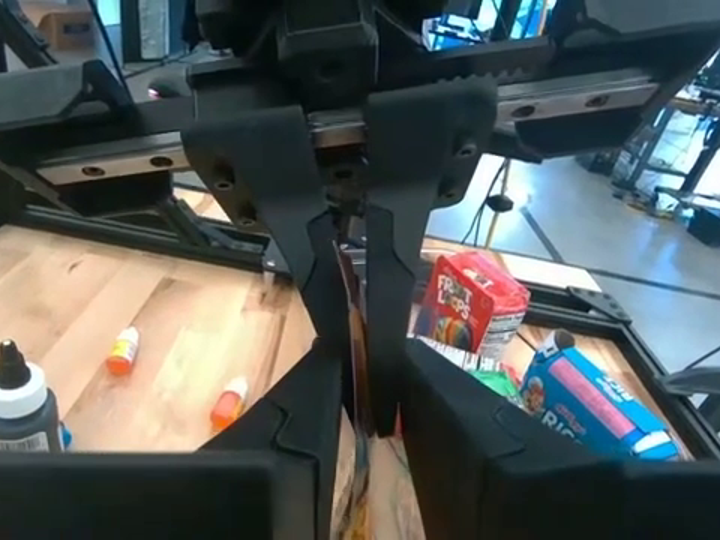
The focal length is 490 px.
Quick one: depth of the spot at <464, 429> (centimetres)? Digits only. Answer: 6.7
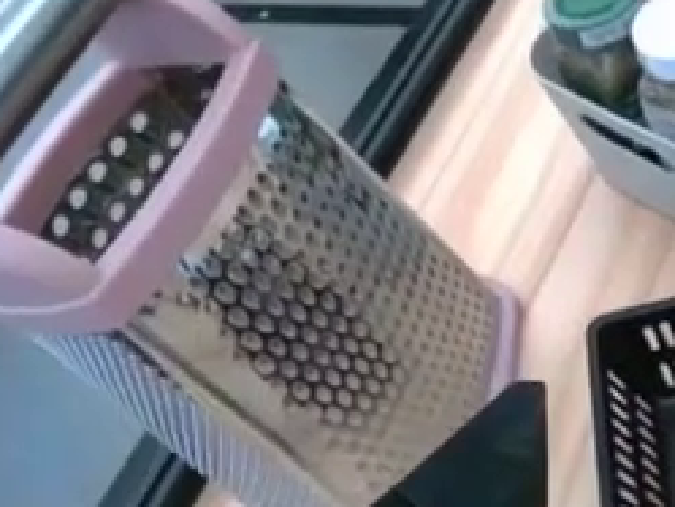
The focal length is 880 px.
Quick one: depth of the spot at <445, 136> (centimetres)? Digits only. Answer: 52.6
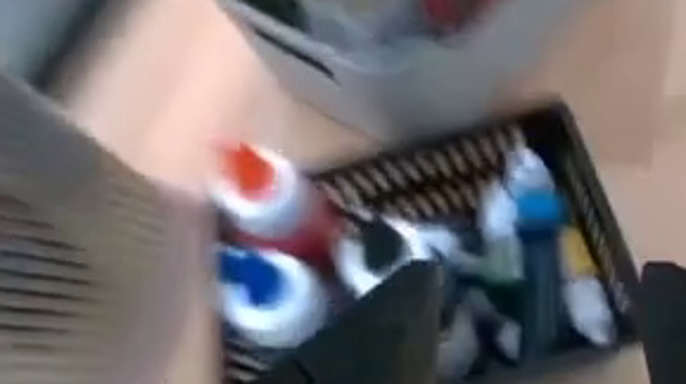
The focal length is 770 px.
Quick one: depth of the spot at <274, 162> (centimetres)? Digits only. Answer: 28.1
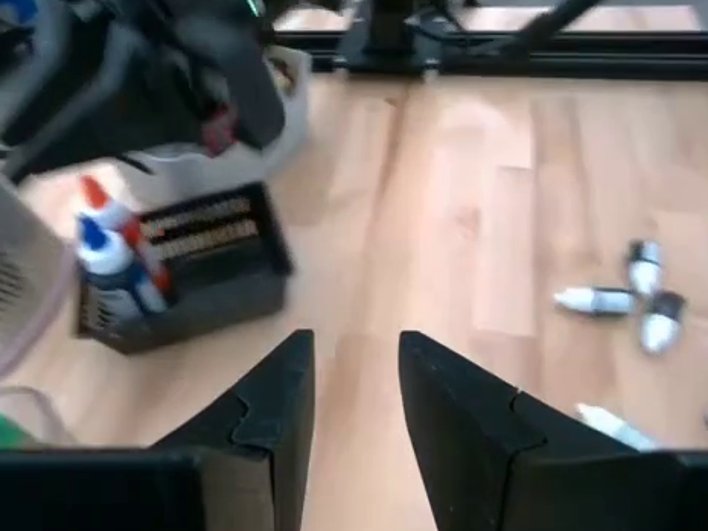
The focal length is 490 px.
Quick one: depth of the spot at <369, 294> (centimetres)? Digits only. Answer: 39.2
